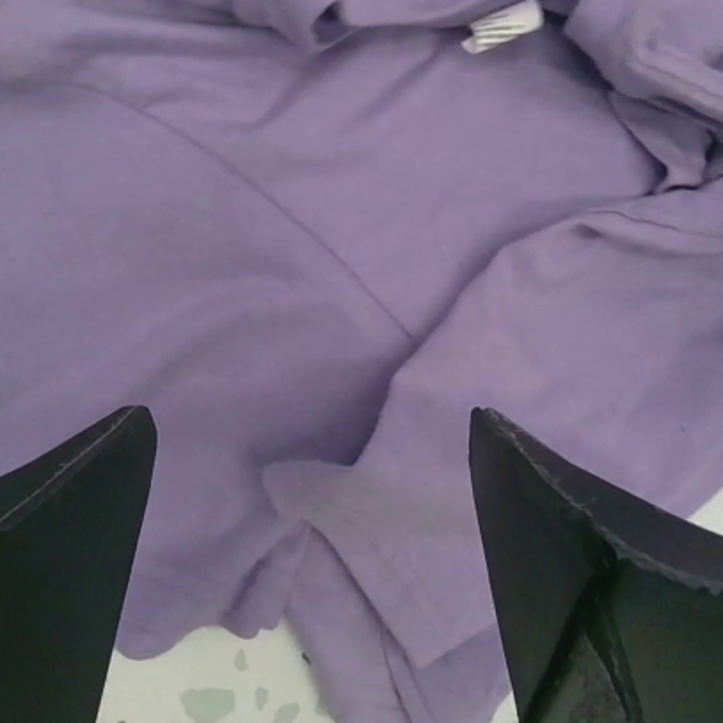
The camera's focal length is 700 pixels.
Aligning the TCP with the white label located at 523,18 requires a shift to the right.
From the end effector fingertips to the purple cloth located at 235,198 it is 12cm.
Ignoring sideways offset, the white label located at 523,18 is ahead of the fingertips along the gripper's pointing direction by 15cm.
